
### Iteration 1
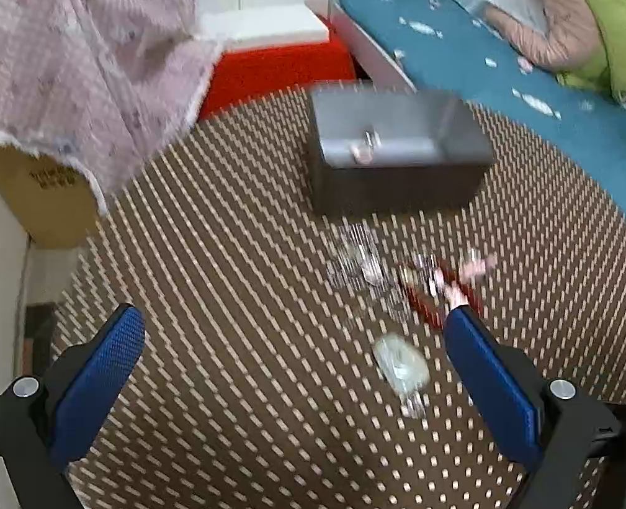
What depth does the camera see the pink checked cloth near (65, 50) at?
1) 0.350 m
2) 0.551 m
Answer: 2

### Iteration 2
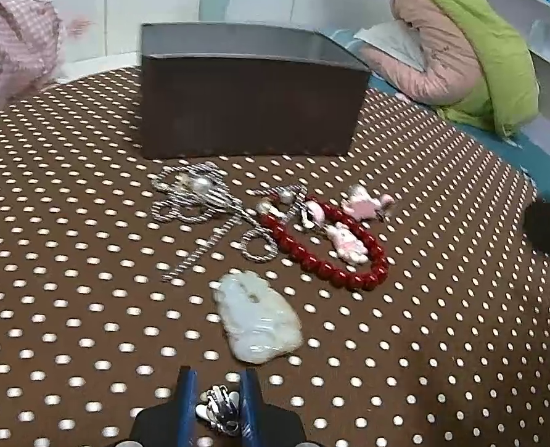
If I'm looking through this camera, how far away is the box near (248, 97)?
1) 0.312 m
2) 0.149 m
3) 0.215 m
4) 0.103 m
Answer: 3
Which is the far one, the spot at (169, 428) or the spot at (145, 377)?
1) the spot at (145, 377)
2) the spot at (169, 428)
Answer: 1

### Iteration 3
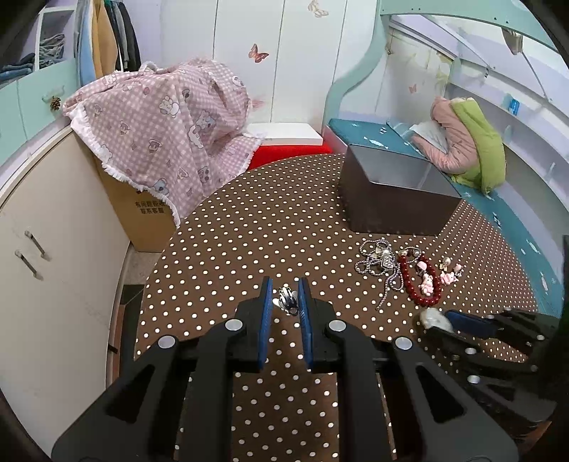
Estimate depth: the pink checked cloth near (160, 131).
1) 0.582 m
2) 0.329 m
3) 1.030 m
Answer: 1

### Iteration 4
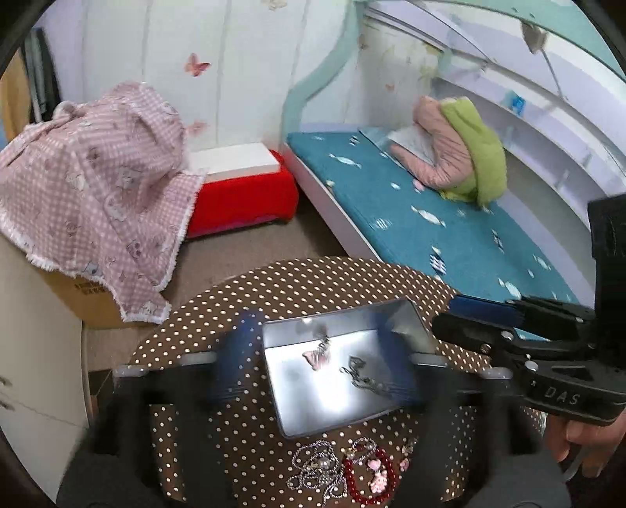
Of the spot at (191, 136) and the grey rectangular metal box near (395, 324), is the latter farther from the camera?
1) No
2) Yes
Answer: 1
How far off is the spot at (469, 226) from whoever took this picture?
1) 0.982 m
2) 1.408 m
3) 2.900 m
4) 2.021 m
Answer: 1
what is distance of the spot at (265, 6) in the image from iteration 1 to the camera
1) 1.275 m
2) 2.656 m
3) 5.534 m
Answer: 1
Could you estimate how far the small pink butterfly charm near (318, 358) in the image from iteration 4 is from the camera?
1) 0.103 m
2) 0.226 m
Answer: 2

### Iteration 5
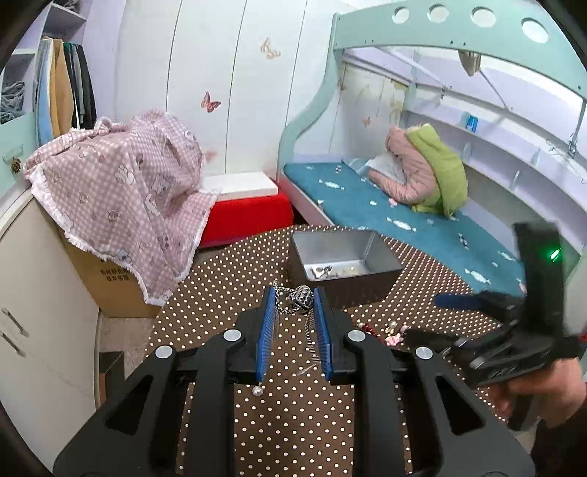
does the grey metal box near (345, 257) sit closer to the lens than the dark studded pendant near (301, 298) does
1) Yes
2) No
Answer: 2
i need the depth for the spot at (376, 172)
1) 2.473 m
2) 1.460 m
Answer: 2
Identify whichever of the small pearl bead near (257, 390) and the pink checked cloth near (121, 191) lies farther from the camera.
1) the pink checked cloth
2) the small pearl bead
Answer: 1
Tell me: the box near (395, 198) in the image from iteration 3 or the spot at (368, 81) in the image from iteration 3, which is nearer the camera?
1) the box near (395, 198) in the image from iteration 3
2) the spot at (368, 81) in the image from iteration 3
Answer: 1
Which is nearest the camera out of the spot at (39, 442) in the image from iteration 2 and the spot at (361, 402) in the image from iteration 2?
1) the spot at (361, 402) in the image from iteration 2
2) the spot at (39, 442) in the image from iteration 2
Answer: 2

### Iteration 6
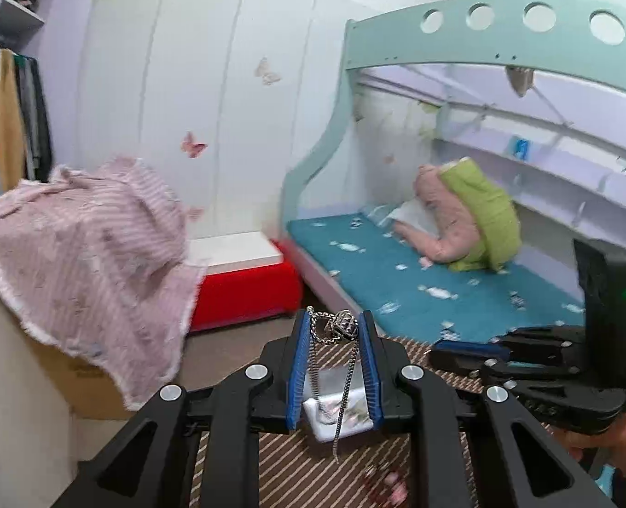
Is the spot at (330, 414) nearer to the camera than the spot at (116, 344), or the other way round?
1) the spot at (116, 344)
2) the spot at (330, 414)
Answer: 2
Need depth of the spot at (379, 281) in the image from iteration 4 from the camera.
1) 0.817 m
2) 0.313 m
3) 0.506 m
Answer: 2
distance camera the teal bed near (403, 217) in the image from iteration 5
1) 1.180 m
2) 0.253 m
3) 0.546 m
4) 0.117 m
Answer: 1
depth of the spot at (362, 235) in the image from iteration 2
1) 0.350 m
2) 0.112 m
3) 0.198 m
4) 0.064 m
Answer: 3
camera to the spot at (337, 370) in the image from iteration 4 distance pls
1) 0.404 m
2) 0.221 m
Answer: 2
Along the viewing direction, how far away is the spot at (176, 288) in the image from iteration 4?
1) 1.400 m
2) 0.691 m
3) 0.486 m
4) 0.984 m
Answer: 4
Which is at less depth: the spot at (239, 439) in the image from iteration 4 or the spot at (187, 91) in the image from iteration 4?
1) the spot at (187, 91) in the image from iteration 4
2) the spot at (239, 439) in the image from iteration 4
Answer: 2
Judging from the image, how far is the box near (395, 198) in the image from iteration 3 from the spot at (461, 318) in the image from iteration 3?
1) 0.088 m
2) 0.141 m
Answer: 2
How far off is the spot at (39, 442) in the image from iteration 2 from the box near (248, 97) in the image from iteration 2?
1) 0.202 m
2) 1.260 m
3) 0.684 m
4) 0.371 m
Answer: 1
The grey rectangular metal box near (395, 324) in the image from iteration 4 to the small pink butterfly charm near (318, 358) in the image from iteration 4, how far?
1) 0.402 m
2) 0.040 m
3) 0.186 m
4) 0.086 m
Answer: 4
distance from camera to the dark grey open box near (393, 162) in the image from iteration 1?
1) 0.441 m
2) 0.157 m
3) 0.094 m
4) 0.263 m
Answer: 4
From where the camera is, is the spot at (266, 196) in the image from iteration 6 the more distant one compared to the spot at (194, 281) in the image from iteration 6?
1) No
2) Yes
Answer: 2
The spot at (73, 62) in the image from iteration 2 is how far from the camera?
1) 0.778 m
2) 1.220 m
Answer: 2
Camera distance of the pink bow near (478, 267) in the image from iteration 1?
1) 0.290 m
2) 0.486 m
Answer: 1
